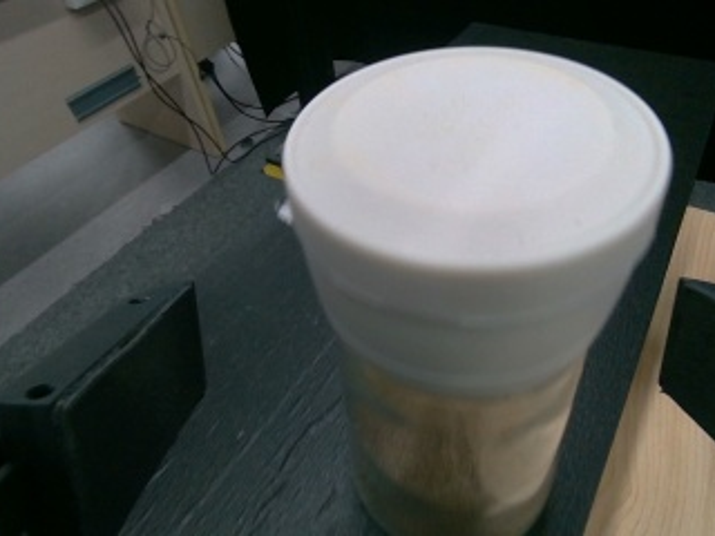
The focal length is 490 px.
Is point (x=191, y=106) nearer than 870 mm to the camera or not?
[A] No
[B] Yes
[A] No
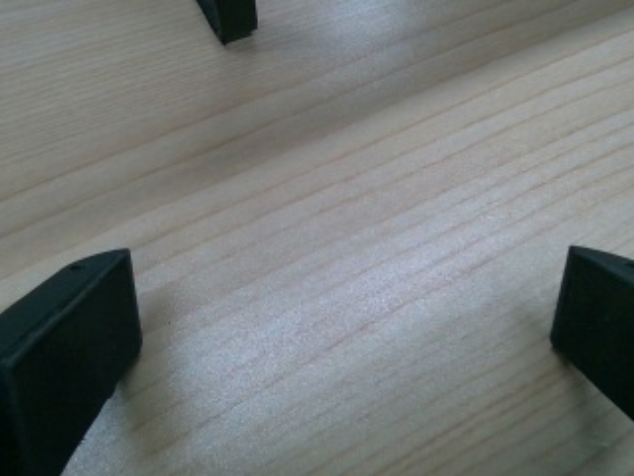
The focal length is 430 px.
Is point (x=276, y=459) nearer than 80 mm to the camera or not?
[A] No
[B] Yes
[A] No
